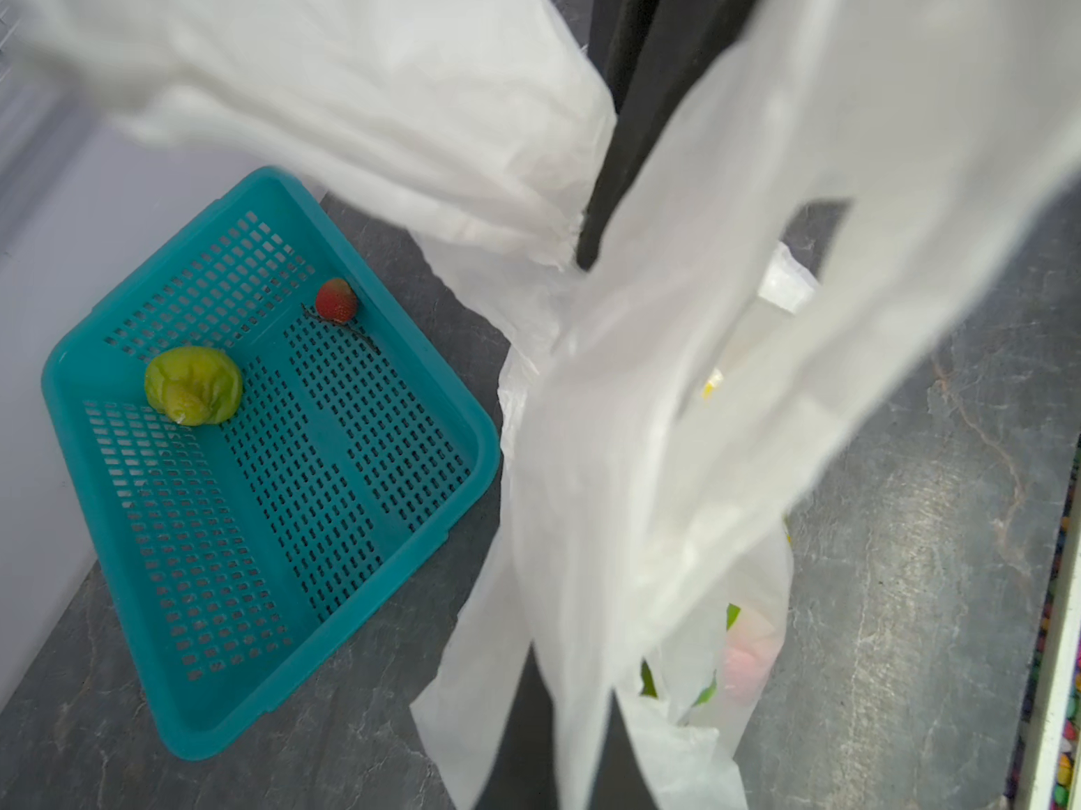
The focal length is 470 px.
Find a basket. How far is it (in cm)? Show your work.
Position in the image: (91, 509)
Opposite edges: (102, 570), (411, 320)
Apparent size = √((411 − 102)² + (570 − 320)²) = 397 px
Real size ≈ 26.6 cm
Distance = focal length × real size ÷ apparent size = 470 × 26.6 ÷ 397 = 31.5 cm
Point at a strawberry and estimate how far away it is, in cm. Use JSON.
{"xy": [337, 300], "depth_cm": 44.7}
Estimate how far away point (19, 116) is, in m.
0.34
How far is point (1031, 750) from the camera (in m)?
0.28
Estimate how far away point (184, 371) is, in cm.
41.6
